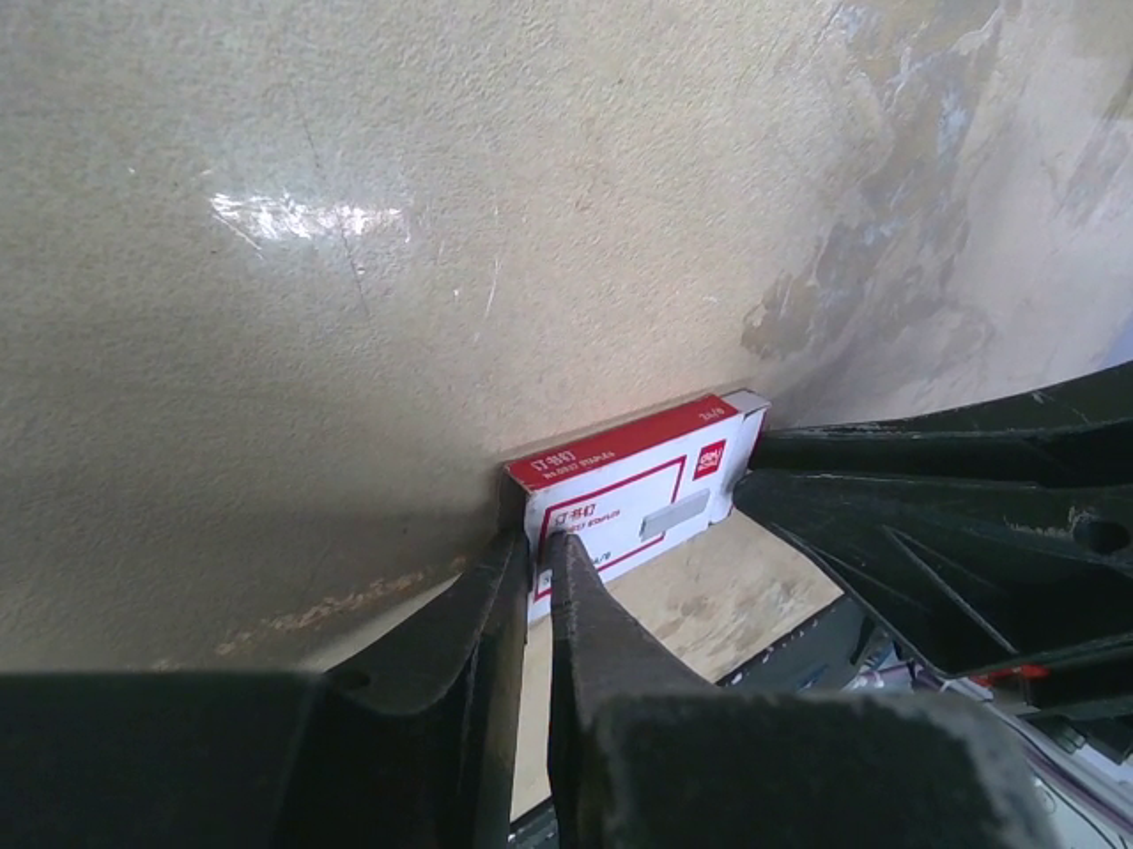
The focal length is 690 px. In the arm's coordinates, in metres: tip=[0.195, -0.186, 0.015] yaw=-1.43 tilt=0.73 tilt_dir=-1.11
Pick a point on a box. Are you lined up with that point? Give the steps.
Box: pixel (643, 485)
Spot straight below the gripper: (539, 543)
Offset right in the picture ≈ 0.027 m
Offset up in the picture ≈ 0.004 m
Picture right, in the arm's axes = (cos(yaw), sin(yaw)) = (cos(-1.43), sin(-1.43)) = (0.140, -0.990)
Picture up, in the arm's axes = (-sin(yaw), cos(yaw)) = (0.990, 0.140)
Move = offset right × picture right + offset up × picture up = 0.027 × (0.140, -0.990) + 0.004 × (0.990, 0.140) = (0.008, -0.026) m
Target = tip + move = (0.195, -0.186) + (0.008, -0.026) = (0.203, -0.212) m
Length of the move = √(0.008² + (-0.026)²) = 0.027 m
Lined up (within 0.02 m)? 0.027 ≥ 0.02, so no
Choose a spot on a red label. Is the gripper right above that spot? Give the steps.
Red label: pixel (710, 458)
Spot straight below the gripper: (539, 543)
Offset right in the picture ≈ 0.050 m
Offset up in the picture ≈ 0.000 m
Picture right, in the arm's axes = (cos(yaw), sin(yaw)) = (cos(-1.43), sin(-1.43)) = (0.140, -0.990)
Picture up, in the arm's axes = (-sin(yaw), cos(yaw)) = (0.990, 0.140)
Move = offset right × picture right + offset up × picture up = 0.050 × (0.140, -0.990) + 0.000 × (0.990, 0.140) = (0.007, -0.050) m
Target = tip + move = (0.195, -0.186) + (0.007, -0.050) = (0.202, -0.236) m
Length of the move = √(0.007² + (-0.050)²) = 0.050 m
Lined up (within 0.02 m)? 0.050 ≥ 0.02, so no
